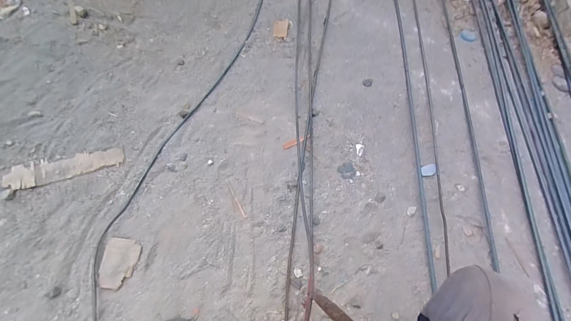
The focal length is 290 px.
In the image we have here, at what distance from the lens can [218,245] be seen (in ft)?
2.202

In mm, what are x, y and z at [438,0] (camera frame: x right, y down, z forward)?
(522, -548, 1006)

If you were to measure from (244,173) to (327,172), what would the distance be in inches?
8.46

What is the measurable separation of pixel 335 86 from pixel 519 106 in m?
0.551

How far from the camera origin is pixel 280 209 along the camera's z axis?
71.7cm

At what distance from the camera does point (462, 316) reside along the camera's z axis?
0.404m

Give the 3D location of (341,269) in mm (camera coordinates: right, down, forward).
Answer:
(129, 251, 676)

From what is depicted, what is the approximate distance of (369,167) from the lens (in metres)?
0.776

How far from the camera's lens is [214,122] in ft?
2.574

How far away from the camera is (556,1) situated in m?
1.046

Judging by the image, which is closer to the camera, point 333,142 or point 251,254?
point 251,254

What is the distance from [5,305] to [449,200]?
3.302ft

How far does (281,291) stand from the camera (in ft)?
2.099

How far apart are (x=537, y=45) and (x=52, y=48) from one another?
4.870 feet

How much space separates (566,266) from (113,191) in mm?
1085

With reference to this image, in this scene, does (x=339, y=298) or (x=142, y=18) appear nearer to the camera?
(x=339, y=298)

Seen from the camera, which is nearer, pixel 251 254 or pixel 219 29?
pixel 251 254

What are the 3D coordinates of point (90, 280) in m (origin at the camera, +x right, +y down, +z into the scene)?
(-0.409, 0.253, 0.618)

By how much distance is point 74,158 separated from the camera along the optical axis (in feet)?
2.327

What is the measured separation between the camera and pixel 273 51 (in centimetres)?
88.2

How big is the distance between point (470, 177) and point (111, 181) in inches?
35.56
